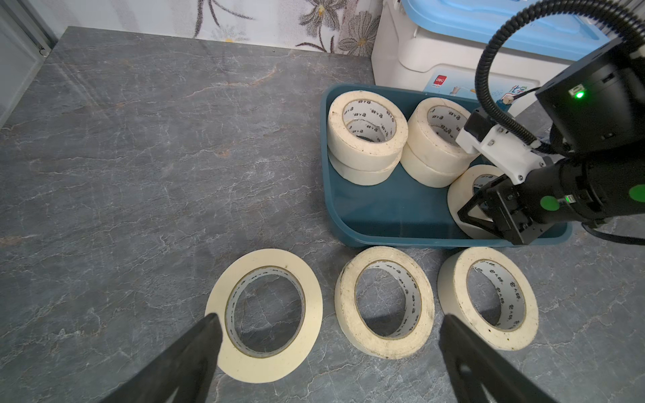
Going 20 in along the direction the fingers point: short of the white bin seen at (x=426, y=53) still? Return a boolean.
False
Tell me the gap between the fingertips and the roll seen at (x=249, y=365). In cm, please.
16.2 cm.
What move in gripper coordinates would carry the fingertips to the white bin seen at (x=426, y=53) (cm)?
14.3 cm to the right, 11.7 cm up, 31.6 cm forward.
